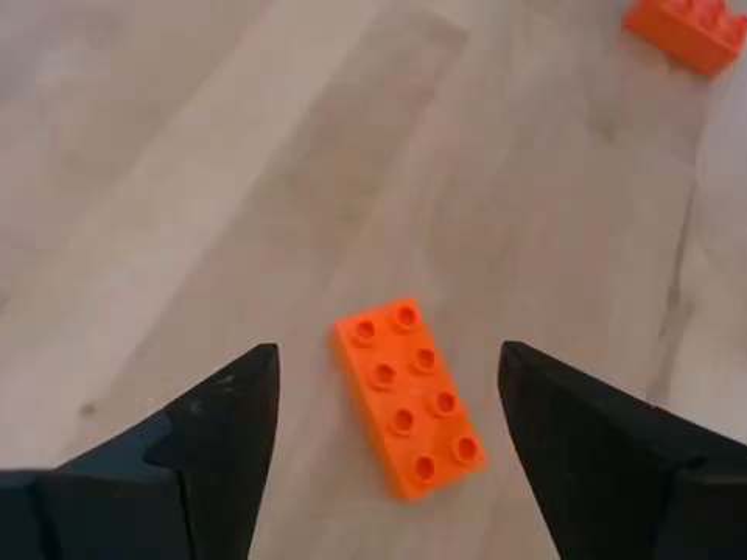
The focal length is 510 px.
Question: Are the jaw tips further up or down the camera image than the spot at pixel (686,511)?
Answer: The jaw tips are further up in the camera image.

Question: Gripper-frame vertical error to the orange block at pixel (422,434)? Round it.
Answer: Move 5 centimetres down.

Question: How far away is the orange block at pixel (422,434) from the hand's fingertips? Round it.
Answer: Around 6 centimetres, I'd say.

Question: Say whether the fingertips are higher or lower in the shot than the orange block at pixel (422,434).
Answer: The fingertips are higher in the shot.

